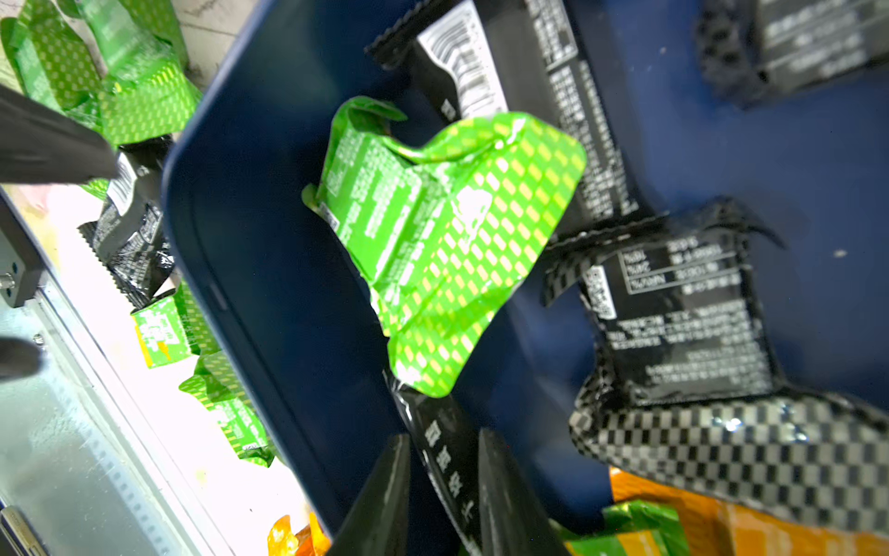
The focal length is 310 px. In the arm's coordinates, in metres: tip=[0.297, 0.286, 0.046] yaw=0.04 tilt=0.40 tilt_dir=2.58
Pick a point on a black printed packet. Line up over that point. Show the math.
Black printed packet: pixel (453, 477)
Going straight down, the gripper lands at: (442, 450)
Gap right in the picture ~ 0.005 m
Gap up in the picture ~ -0.004 m
Picture right, in the arm's axes = (cos(yaw), sin(yaw)) = (cos(0.04), sin(0.04)) = (0.999, 0.040)
Picture up, in the arm's axes = (-sin(yaw), cos(yaw)) = (-0.040, 0.999)
Move = gap right * picture right + gap up * picture up = 0.005 * (0.999, 0.040) + (-0.004) * (-0.040, 0.999) = (0.005, -0.004) m
New position = tip + move = (0.297, 0.286) + (0.005, -0.004) = (0.302, 0.282) m
Length of the move = sqrt(0.005**2 + (-0.004)**2) = 0.006 m
Lined up before the move (within 0.02 m)? 0.006 < 0.02, so yes
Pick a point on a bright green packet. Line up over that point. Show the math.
Bright green packet: pixel (446, 240)
Going straight down, the gripper lands at: (442, 450)
Gap right in the picture ~ 0.001 m
Gap up in the picture ~ 0.061 m
Picture right, in the arm's axes = (cos(yaw), sin(yaw)) = (cos(0.04), sin(0.04)) = (0.999, 0.040)
Picture up, in the arm's axes = (-sin(yaw), cos(yaw)) = (-0.040, 0.999)
Move = gap right * picture right + gap up * picture up = 0.001 * (0.999, 0.040) + 0.061 * (-0.040, 0.999) = (-0.001, 0.061) m
New position = tip + move = (0.297, 0.286) + (-0.001, 0.061) = (0.296, 0.347) m
Length of the move = sqrt((-0.001)**2 + 0.061**2) = 0.061 m
Lined up before the move (within 0.02 m)? 0.061 >= 0.02, so no
